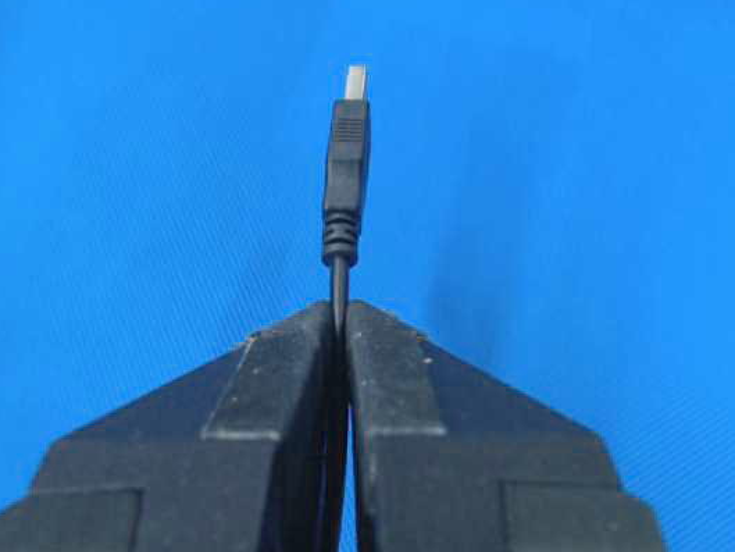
the point at (409,492) depth - 2.8 in
range to the point at (457,171) - 9.3 in
Euclidean distance the point at (279,396) to the point at (72,145) - 6.5 in
the point at (628,369) depth from viewpoint - 8.4 in
less depth (the point at (477,111) vs the point at (710,408)) - the point at (710,408)
